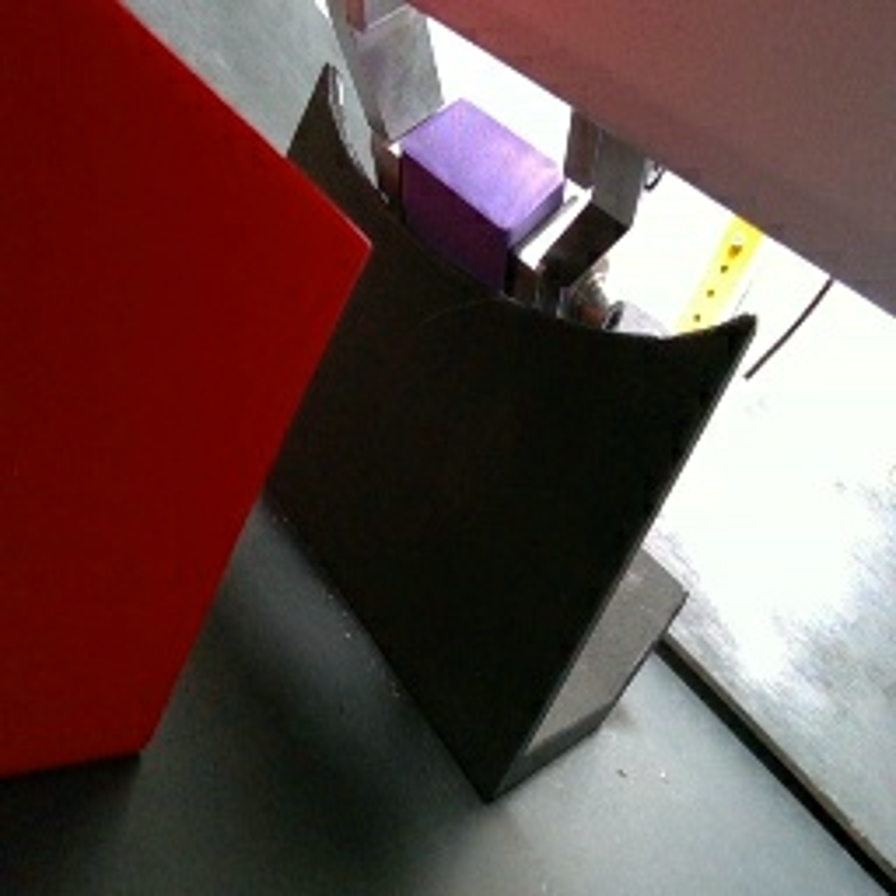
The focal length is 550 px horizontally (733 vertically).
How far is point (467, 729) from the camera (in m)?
0.099
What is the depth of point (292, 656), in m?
0.089
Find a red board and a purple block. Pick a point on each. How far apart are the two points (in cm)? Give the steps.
Red board: pixel (173, 292), depth ≈ 4.1 cm
Purple block: pixel (470, 187), depth ≈ 11.5 cm
Difference across the image ≈ 4.2 cm
Depth difference = 11.5 - 4.1 = 7.4 cm
Straight-line distance = √(difference across the image² + depth difference²) = √(4.2² + 7.4²) = 8.5 cm
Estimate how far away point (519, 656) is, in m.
0.097
